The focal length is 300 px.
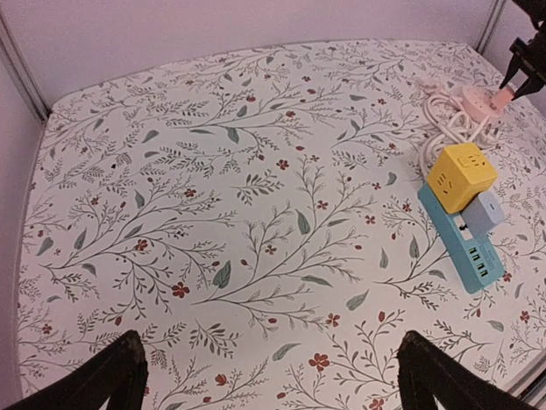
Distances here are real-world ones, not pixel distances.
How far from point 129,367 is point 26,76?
0.62 metres

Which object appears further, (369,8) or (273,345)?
(369,8)

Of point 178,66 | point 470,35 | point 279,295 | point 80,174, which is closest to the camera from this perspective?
point 279,295

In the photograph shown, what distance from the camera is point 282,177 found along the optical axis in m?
0.39

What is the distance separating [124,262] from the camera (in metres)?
0.32

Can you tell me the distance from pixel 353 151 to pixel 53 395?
0.42 m

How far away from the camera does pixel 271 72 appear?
0.52 m

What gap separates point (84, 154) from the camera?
0.41 meters

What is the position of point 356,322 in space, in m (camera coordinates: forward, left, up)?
(0.289, -0.087, -0.124)

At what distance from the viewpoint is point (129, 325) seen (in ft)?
0.91

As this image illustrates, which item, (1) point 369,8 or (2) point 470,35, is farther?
(2) point 470,35

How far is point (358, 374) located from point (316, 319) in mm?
73

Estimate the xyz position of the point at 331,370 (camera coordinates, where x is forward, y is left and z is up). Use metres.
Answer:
(0.263, -0.058, -0.164)

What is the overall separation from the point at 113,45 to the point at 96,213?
34.1 centimetres

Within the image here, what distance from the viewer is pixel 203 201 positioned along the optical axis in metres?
0.36

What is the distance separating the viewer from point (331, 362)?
26.7 cm

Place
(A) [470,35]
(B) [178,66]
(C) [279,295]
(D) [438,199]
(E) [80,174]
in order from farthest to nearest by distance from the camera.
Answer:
1. (A) [470,35]
2. (B) [178,66]
3. (E) [80,174]
4. (D) [438,199]
5. (C) [279,295]

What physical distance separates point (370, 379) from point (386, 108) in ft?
1.38

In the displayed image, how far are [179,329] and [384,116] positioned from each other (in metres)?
0.44

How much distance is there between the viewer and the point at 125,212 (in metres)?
0.35

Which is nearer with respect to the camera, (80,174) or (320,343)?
(320,343)

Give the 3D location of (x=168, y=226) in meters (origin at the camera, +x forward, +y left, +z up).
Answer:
(0.344, 0.125, -0.026)

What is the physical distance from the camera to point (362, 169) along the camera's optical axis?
398 millimetres
